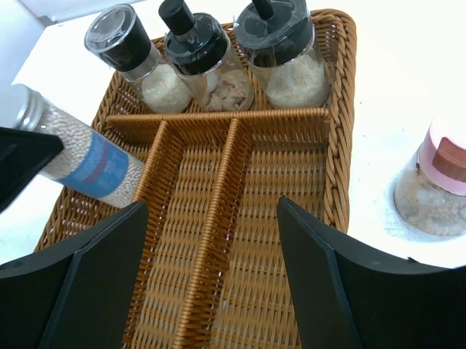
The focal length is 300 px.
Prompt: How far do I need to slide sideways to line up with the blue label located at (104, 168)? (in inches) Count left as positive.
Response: 4.1

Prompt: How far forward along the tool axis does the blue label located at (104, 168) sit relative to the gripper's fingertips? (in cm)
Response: 10.0

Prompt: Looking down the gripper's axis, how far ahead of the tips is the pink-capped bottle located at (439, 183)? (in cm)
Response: 2.6

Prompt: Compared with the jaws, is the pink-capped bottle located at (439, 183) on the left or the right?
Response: right

